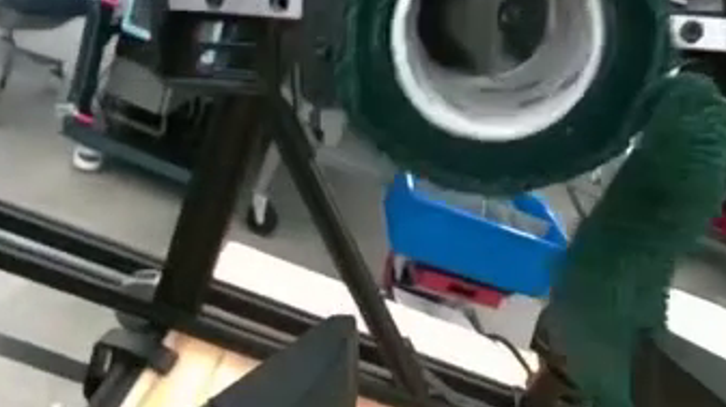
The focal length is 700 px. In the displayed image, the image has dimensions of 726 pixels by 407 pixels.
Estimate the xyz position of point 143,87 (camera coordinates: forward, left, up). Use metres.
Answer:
(2.501, 0.751, 0.400)

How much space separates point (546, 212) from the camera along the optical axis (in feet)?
7.62

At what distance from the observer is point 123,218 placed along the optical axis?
2301mm

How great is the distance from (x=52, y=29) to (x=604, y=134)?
3.12 metres

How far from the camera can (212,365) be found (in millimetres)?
593

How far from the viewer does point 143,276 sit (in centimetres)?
61.9

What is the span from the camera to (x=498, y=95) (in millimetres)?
105

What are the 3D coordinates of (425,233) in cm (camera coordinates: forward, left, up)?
(205.6, -19.0, -9.0)

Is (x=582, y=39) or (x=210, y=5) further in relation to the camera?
(x=210, y=5)

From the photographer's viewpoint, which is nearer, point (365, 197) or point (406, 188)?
point (406, 188)

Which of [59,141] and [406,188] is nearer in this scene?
[406,188]

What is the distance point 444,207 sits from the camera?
6.643 ft

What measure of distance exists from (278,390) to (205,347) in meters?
0.56

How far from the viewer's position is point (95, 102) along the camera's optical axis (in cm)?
253.5

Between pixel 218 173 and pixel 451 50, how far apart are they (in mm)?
469

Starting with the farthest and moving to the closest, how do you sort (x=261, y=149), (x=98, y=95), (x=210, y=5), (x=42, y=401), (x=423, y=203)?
(x=98, y=95)
(x=423, y=203)
(x=42, y=401)
(x=261, y=149)
(x=210, y=5)

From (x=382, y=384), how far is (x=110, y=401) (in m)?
0.23

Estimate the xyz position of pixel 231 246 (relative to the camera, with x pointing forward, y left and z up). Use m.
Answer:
(0.769, 0.140, -0.047)

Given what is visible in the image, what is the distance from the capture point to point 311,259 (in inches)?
97.23

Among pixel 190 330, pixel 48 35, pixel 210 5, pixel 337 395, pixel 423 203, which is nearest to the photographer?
pixel 337 395

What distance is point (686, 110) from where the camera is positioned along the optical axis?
101mm

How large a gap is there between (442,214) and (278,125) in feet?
4.98

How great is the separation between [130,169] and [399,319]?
205.7cm
